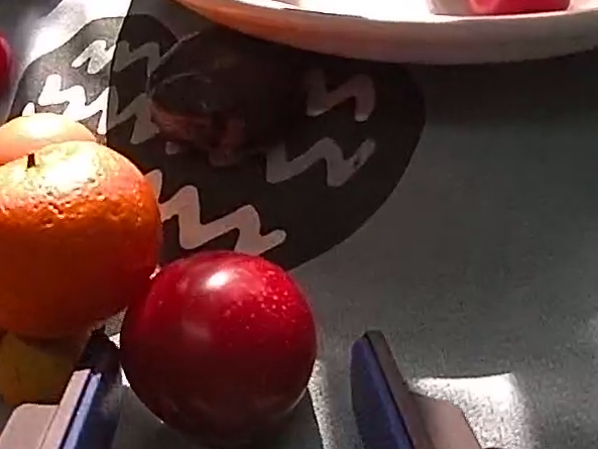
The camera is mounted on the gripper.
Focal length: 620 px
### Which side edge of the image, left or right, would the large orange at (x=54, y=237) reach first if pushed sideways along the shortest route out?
left

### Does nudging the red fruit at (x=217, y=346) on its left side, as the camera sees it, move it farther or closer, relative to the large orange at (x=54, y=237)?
farther

